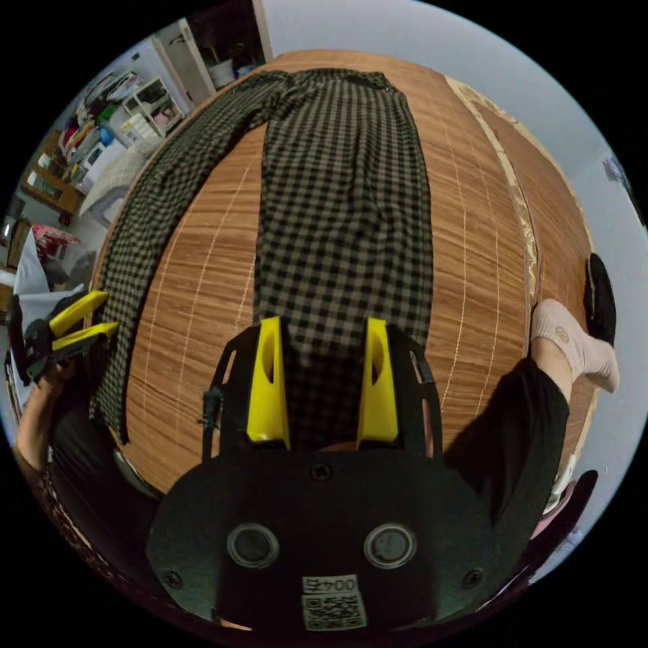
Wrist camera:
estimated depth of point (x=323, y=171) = 203 mm
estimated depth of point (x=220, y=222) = 208 mm
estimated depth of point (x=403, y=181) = 202 mm
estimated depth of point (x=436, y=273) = 205 mm
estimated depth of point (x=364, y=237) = 201 mm
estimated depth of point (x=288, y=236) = 203 mm
